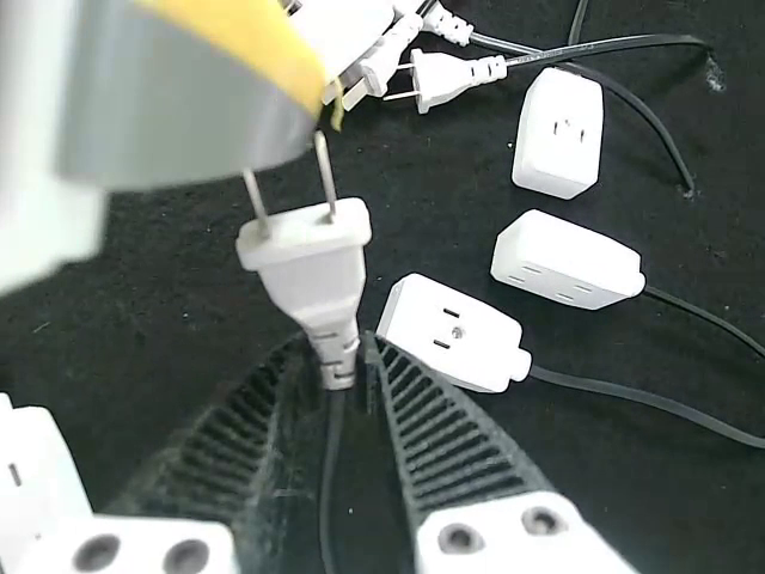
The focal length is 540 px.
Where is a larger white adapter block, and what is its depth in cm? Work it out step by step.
Pixel: (558, 138)
Edge pixels: (552, 195), (566, 72)
Apparent size = √((566 − 552)² + (195 − 72)²) = 124 px
Real size ≈ 5.0 cm
Distance = focal length × real size ÷ apparent size = 540 × 5.0 ÷ 124 = 21.8 cm
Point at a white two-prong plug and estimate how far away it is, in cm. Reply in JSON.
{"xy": [306, 250], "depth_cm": 10.0}
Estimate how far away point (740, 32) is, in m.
0.272
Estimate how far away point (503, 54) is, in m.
0.234
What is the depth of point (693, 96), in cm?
25.7
